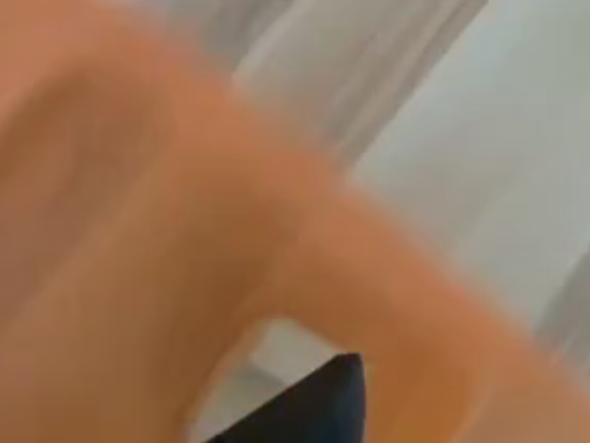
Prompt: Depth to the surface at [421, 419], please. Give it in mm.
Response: Maybe 226 mm.

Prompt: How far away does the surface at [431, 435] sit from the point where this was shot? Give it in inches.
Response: Close to 8.9 in.

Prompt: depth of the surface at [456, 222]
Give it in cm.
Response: 22.1 cm or so.

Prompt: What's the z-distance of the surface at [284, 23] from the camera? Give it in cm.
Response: It's 20.3 cm away.

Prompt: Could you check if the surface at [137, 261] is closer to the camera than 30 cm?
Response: yes

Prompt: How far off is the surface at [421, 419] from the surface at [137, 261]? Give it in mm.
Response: My estimate is 106 mm.

